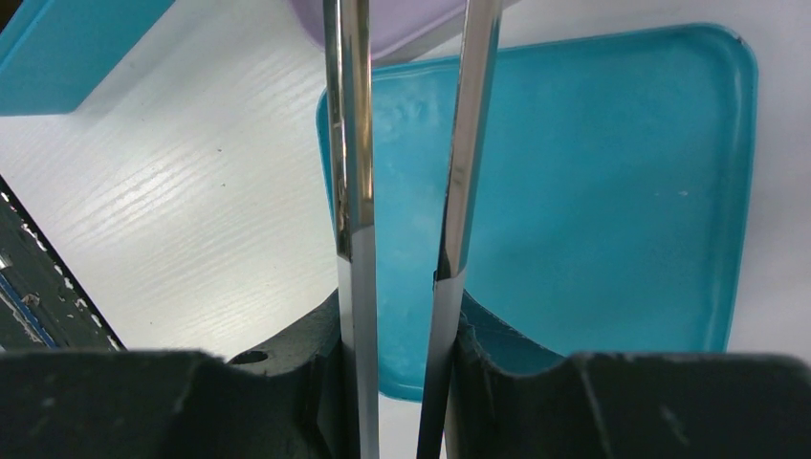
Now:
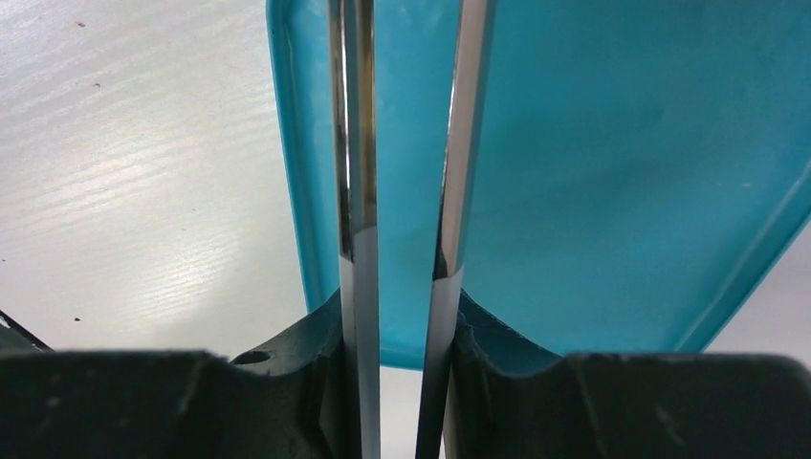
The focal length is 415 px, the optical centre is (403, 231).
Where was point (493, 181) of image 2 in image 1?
[480, 217]
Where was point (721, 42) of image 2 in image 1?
[611, 93]
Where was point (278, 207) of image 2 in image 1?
[331, 258]
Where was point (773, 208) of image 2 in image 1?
[720, 211]
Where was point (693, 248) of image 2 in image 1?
[667, 257]
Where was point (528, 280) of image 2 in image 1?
[532, 305]
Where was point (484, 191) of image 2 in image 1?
[476, 227]
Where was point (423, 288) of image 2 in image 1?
hidden
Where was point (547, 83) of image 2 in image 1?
[499, 139]
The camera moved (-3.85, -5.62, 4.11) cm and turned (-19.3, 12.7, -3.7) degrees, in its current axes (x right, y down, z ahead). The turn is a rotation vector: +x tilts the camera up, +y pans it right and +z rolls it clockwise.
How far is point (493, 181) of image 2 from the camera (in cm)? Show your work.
Same point in image 1: (480, 217)
Lens distortion: small
Without the rotation = (480, 217) rotated by (19.3, -12.7, 3.7) degrees = (394, 73)
Disparity in y = 73 - 181 = -108 px
Pixels from centre = 73 - 231 = -158 px
Depth = (focal length × move down - pixels from centre × move ahead) / disparity = (415 × (-5.62) - (-158) × 4.11) / (-108) = (-2332.3 - (-649.38)) / (-108) = -1682.92 / (-108) = 15.6 cm
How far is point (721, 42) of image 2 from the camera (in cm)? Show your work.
Same point in image 1: (611, 93)
Lens distortion: small
Without the rotation = (611, 93) rotated by (19.3, -12.7, 3.7) degrees = (545, -53)
Disparity in x = 545 - 721 = -176 px
Pixels from centre = 545 - 403 = 142 px
Depth = (focal length × move right - pixels from centre × move ahead) / disparity = (415 × (-3.85) - 142 × 4.11) / (-176) = (-1597.75 - 583.62) / (-176) = -2181.37 / (-176) = 12.4 cm
